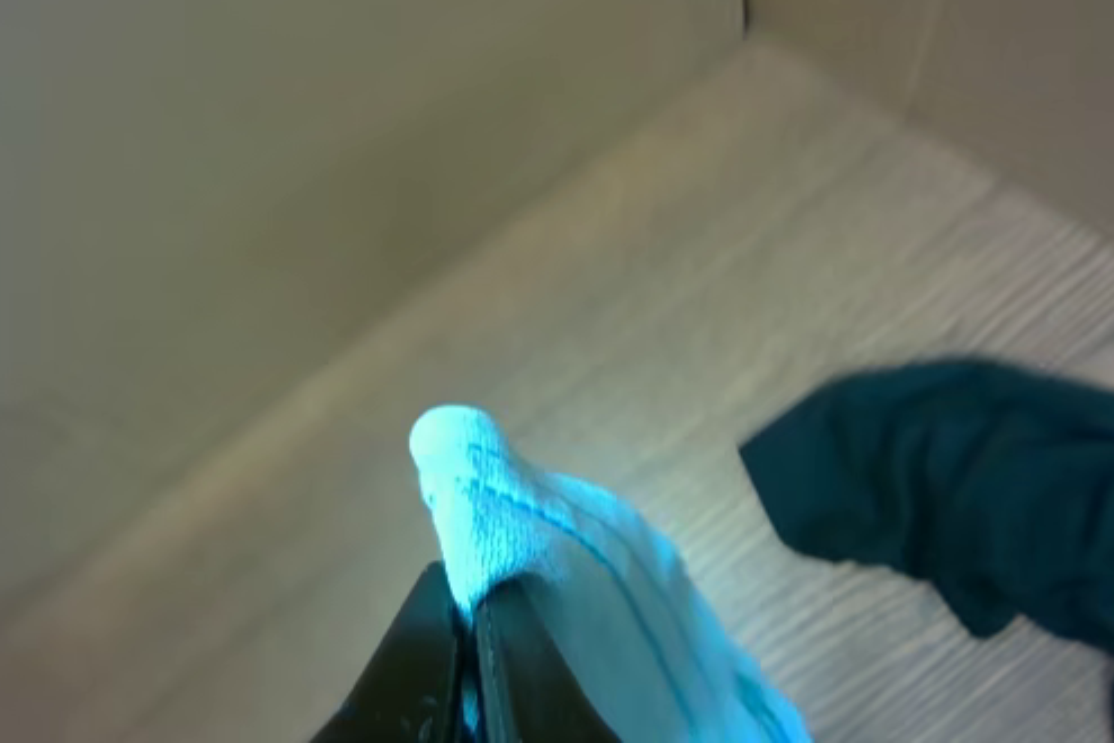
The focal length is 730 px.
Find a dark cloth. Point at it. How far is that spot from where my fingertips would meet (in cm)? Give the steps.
Where the fingertips would meet: at (464, 603), depth ≈ 9.5 cm
Dark cloth: at (975, 473), depth ≈ 43.7 cm
Forward = object depth - fingertip depth = 43.7 - 9.5 = 34.2 cm
Right of the fingertips ≈ 30.8 cm
Down from the fingertips ≈ 4.9 cm
Distance = √(forward² + right² + down²) = √(34.2² + 30.8² + 4.9²) = 46.3 cm
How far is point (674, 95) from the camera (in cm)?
67.5
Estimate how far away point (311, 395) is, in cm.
66.6
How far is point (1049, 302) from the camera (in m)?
0.49
